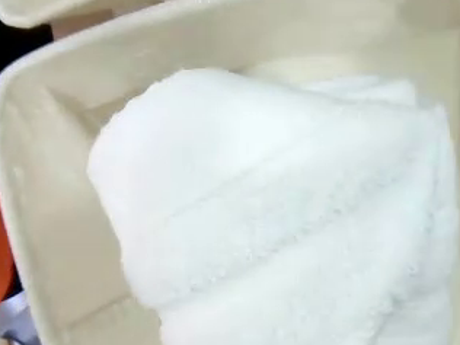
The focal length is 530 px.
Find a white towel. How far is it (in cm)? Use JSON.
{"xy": [286, 219], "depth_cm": 9.2}
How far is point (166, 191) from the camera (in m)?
0.094
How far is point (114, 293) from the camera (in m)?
0.279
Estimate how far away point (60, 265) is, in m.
0.248
